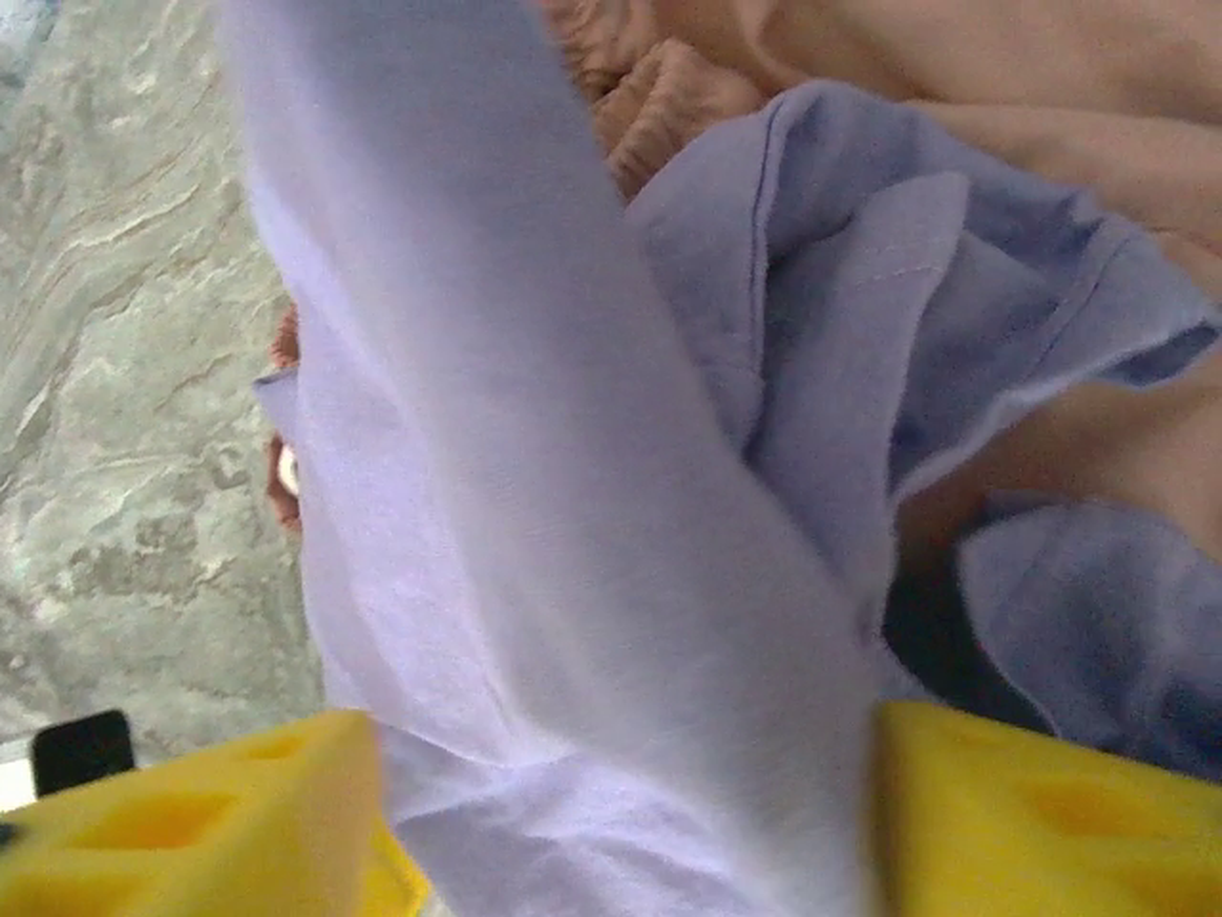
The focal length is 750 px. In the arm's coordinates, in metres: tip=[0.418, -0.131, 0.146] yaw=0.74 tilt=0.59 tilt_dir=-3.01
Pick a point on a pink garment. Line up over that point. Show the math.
Pink garment: pixel (915, 79)
Spot straight below the gripper: (621, 741)
Offset right in the image ~ 0.022 m
Offset up in the image ~ 0.102 m
Image right, in the arm's axes = (cos(yaw), sin(yaw)) = (cos(0.74), sin(0.74)) = (0.738, 0.674)
Image up, in the arm's axes = (-sin(yaw), cos(yaw)) = (-0.674, 0.738)
Move = offset right * image right + offset up * image up = 0.022 * (0.738, 0.674) + 0.102 * (-0.674, 0.738) = (-0.053, 0.090) m
Target = tip + move = (0.418, -0.131) + (-0.053, 0.090) = (0.365, -0.041) m
Distance to move = sqrt((-0.053)**2 + 0.090**2) = 0.104 m
Lined up already (within 0.02 m)? 0.104 >= 0.02, so no
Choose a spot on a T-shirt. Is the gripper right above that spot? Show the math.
T-shirt: pixel (535, 575)
Spot straight below the gripper: (621, 741)
Offset right in the image ~ -0.004 m
Offset up in the image ~ 0.024 m
Image right, in the arm's axes = (cos(yaw), sin(yaw)) = (cos(0.74), sin(0.74)) = (0.738, 0.674)
Image up, in the arm's axes = (-sin(yaw), cos(yaw)) = (-0.674, 0.738)
Move = offset right * image right + offset up * image up = -0.004 * (0.738, 0.674) + 0.024 * (-0.674, 0.738) = (-0.019, 0.015) m
Target = tip + move = (0.418, -0.131) + (-0.019, 0.015) = (0.399, -0.116) m
Distance to move = sqrt((-0.019)**2 + 0.015**2) = 0.024 m
Lined up (within 0.02 m)? 0.024 >= 0.02, so no
